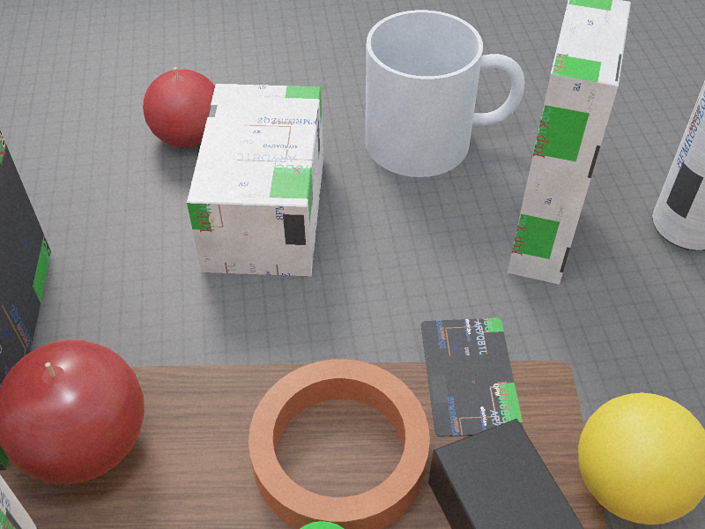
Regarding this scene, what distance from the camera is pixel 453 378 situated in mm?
530

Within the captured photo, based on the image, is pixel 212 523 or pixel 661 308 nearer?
pixel 212 523

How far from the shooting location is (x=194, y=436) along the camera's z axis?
0.51 m

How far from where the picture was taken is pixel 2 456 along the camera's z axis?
48.5 centimetres

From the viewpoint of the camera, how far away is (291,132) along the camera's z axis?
22.80 inches

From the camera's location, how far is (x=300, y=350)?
21.56 inches

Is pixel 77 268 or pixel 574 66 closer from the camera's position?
pixel 574 66

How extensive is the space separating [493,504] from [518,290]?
0.610 feet

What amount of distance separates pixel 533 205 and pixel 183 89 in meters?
0.28

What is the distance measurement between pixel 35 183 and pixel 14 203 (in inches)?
4.91

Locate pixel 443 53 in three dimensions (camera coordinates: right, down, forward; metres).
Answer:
(0.072, -0.165, 0.656)

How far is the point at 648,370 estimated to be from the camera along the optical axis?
537 mm

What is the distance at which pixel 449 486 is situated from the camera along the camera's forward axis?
44.4 centimetres

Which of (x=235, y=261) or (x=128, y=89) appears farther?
(x=128, y=89)

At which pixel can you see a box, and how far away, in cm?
(258, 181), 54.8 cm

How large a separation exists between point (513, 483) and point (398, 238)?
0.22 m

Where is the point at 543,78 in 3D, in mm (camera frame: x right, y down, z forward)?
(167, -163, 733)

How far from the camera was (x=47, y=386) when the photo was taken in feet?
1.45

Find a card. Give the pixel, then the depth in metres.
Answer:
(469, 376), 0.531 metres
